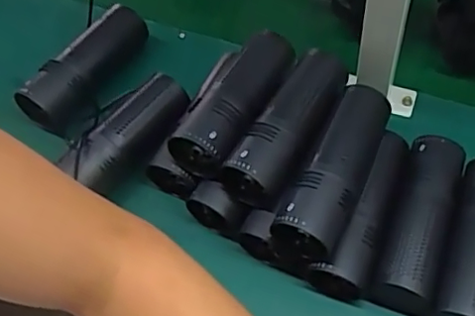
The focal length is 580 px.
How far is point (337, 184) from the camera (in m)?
0.496
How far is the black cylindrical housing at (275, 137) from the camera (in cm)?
54.7
